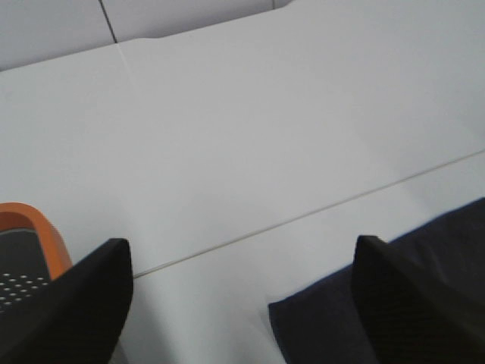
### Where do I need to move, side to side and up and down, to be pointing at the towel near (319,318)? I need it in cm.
9.0 right / 23.2 down

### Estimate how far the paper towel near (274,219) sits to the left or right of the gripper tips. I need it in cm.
Not in this picture.

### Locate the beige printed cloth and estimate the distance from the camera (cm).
Not in this picture.

